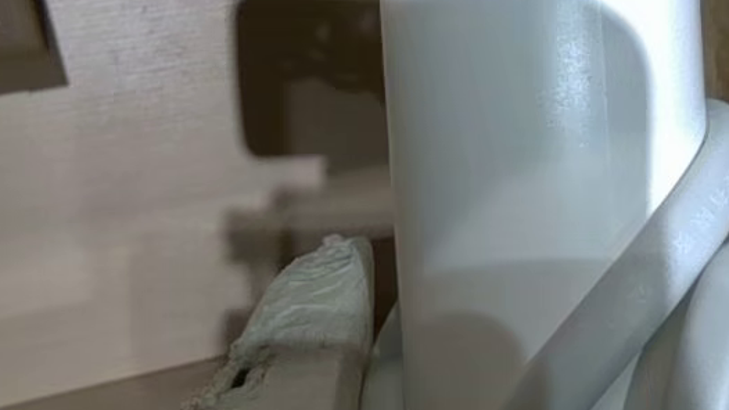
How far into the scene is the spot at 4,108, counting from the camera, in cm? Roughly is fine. 45 cm
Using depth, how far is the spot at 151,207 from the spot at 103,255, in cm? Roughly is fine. 3 cm
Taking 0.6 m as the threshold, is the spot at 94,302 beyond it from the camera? no
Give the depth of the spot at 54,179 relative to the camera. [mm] 452 mm
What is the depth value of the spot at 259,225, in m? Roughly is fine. 0.47 m
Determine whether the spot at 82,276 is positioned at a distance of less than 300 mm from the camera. no
